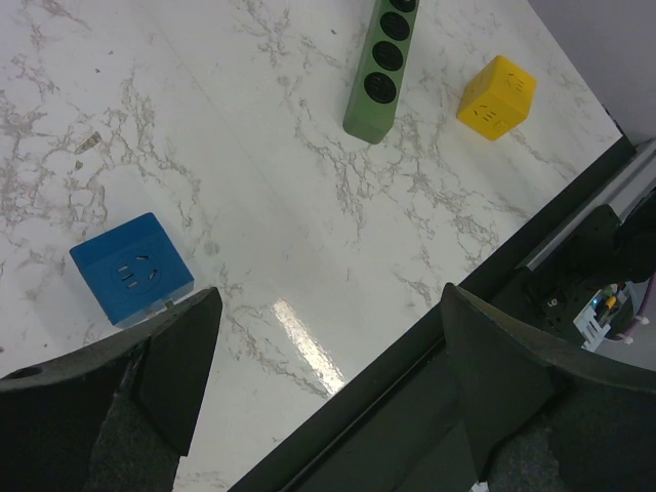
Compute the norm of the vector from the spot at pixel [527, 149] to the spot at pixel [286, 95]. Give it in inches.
12.5 in
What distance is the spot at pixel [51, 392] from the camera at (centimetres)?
6.1 cm
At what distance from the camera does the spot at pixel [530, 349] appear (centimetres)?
8.7 cm
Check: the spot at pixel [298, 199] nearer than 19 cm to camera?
no
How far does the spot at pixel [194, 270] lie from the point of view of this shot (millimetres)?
340 mm
